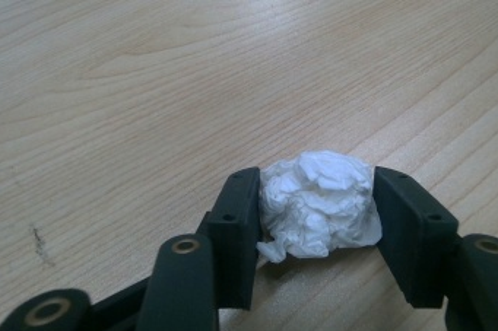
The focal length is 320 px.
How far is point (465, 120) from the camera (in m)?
0.13
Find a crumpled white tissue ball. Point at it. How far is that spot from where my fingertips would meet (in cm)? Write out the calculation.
Where the fingertips would meet: at (310, 196), depth ≈ 11.4 cm
Crumpled white tissue ball: at (317, 204), depth ≈ 8.3 cm
Forward = object depth − fingertip depth = 8.3 − 11.4 = -3.1 cm
Right of the fingertips ≈ -0.1 cm
Down from the fingertips ≈ 0.0 cm
Distance = √(forward² + right² + down²) = √((-3.1)² + (-0.1)² + 0.0²) = 3.1 cm
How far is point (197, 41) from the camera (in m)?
0.15
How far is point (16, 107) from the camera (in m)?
0.13
